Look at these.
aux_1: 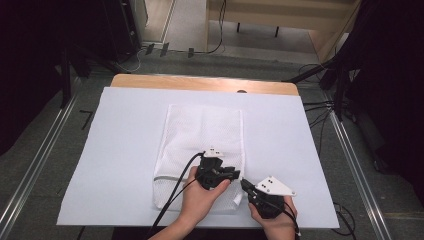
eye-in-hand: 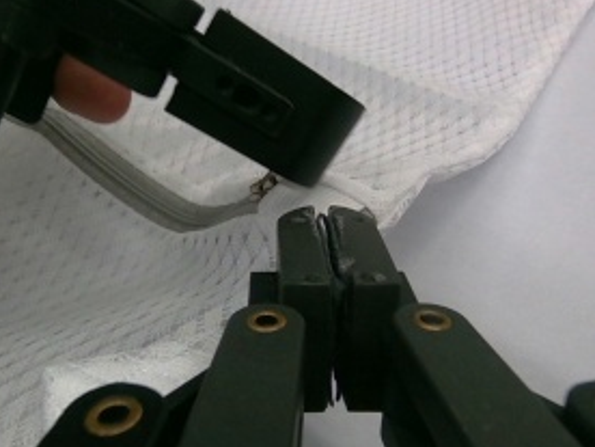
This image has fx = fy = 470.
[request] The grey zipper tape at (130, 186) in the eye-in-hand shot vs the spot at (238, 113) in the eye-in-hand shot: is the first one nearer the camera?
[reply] No.
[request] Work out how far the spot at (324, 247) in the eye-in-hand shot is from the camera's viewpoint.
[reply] About 3.7 in.
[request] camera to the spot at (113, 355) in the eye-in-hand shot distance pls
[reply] About 5.2 in.
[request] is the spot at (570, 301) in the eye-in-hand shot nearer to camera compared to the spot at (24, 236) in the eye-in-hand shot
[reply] Yes.
